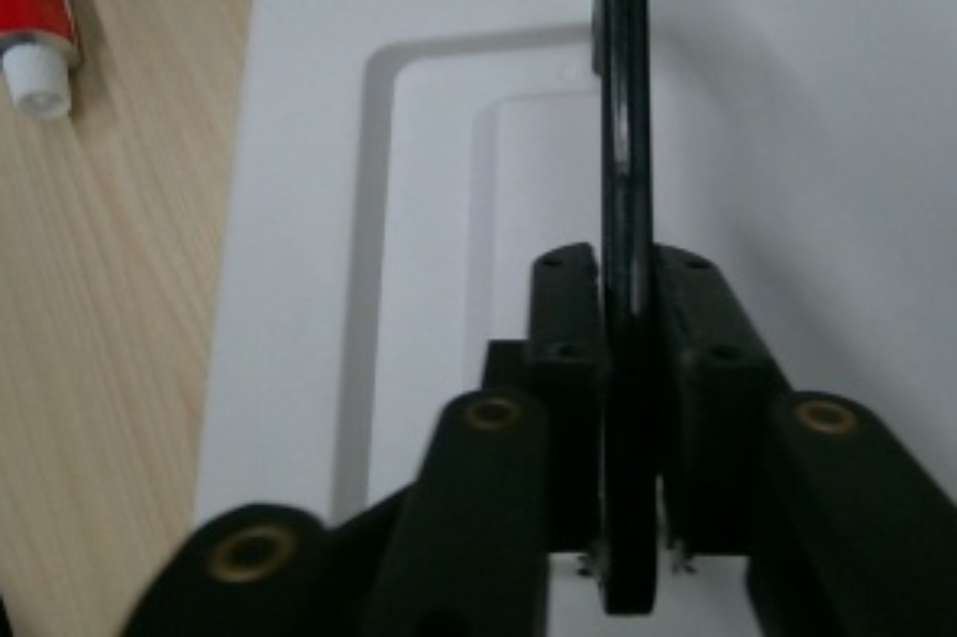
From the camera's own point of view, is the red-and-white tube toward its right or left?
[A] left [B] right
[A] left
If the red-and-white tube were knocked straight sideways toward the farther of the photo's left and right edges, which edge would it head for, left or right?
[A] left [B] right
[B] right
Of the two sideways gaps around the white lid, is the gap to the left border the smaller one?
[A] yes [B] no
[A] yes
